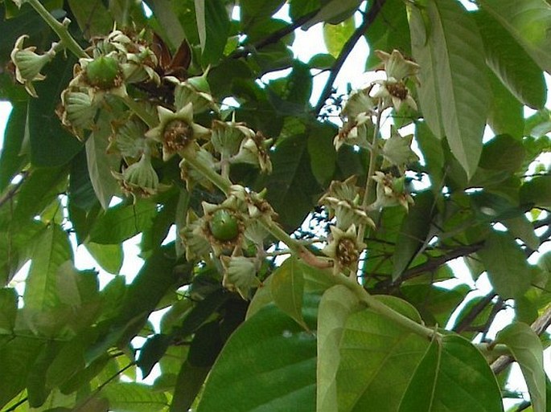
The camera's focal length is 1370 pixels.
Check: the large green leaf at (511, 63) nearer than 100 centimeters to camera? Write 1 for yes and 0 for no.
1
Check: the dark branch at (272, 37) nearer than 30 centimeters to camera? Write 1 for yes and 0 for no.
0
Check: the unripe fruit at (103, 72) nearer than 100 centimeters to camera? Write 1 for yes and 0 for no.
1
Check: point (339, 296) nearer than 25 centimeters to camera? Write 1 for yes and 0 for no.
0
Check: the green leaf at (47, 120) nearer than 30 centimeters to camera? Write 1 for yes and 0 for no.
0
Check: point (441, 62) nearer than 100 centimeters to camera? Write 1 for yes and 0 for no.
1
